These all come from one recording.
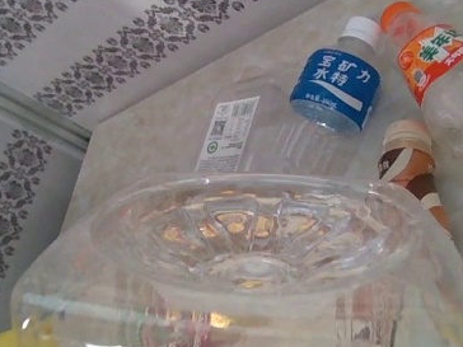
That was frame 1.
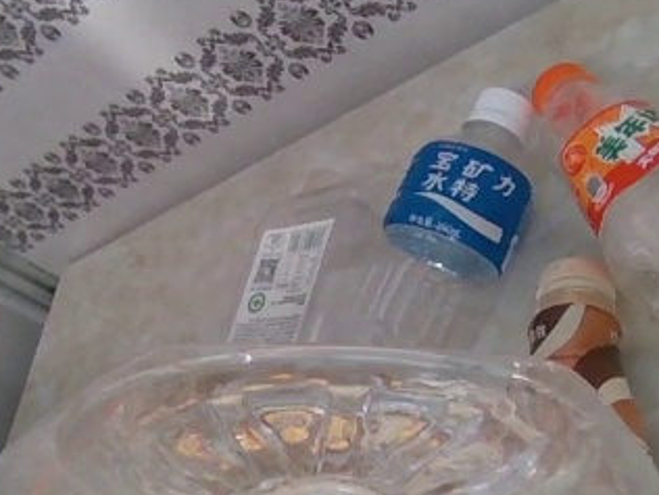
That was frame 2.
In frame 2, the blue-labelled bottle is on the right.
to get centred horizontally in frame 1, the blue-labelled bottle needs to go left.
